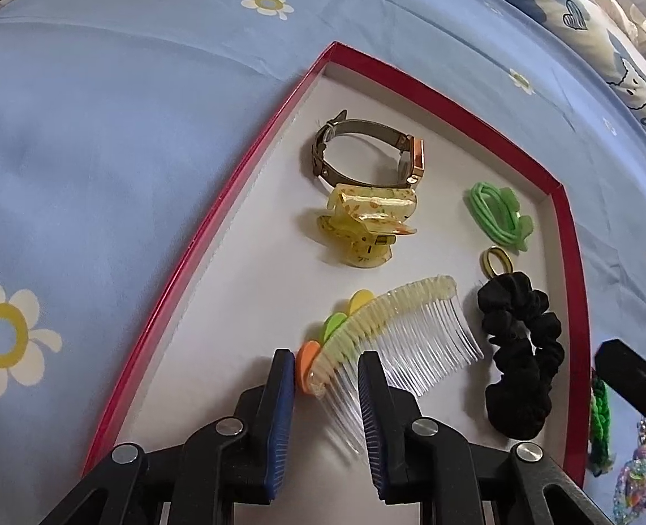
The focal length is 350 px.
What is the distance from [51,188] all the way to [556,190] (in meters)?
0.337

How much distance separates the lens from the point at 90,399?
97 mm

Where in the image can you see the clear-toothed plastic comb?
(399, 336)

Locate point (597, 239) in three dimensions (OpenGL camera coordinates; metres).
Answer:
(0.273, 0.025, -0.269)

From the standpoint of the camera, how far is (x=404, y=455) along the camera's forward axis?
68 mm

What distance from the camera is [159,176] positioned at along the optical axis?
0.480 ft

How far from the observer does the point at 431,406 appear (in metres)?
0.142

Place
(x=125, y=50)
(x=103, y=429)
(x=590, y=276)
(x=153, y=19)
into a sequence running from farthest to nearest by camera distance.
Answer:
1. (x=590, y=276)
2. (x=153, y=19)
3. (x=125, y=50)
4. (x=103, y=429)

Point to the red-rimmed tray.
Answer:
(206, 246)

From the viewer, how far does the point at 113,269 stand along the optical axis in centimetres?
12.1

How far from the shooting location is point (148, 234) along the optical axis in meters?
0.133

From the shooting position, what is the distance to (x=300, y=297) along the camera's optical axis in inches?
5.71

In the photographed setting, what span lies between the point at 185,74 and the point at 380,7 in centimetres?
25.5

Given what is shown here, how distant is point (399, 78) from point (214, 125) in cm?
13.1

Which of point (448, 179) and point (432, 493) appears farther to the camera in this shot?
point (448, 179)

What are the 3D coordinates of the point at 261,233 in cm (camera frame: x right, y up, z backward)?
(-2.7, 1.3, -15.1)

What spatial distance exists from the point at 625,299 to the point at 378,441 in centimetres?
34.8

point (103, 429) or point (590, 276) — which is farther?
point (590, 276)

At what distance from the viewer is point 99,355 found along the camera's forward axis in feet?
0.345
